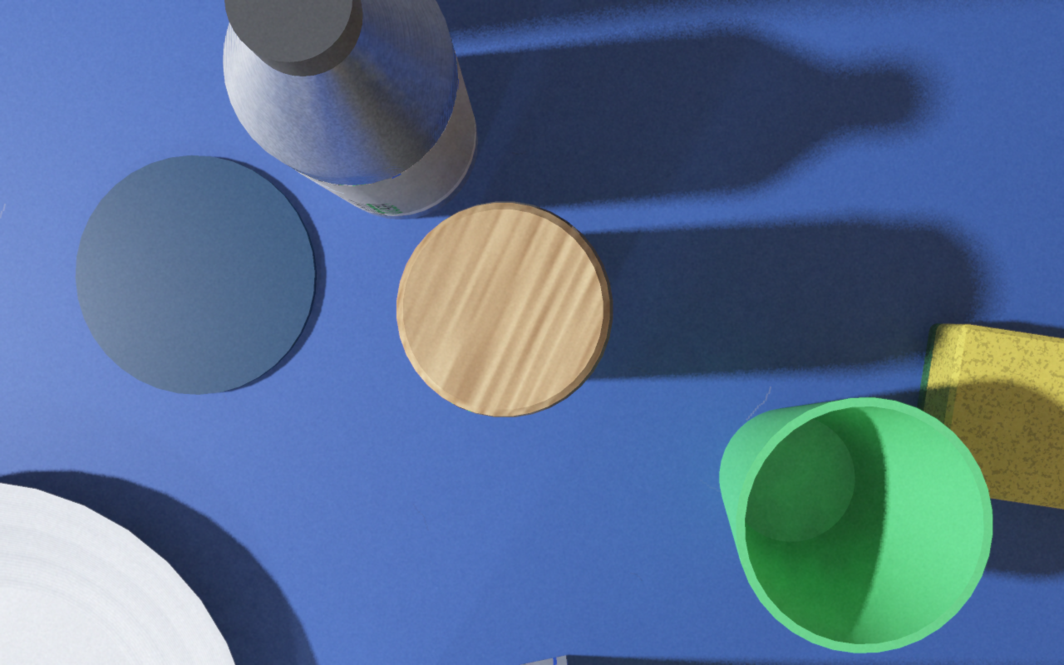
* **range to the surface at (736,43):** 38.9 centimetres
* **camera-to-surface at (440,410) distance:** 39.3 centimetres
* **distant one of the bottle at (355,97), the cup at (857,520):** The cup
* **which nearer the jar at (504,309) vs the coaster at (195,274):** The jar
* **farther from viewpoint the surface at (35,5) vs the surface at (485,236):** The surface at (35,5)
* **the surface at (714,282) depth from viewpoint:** 39.1 centimetres
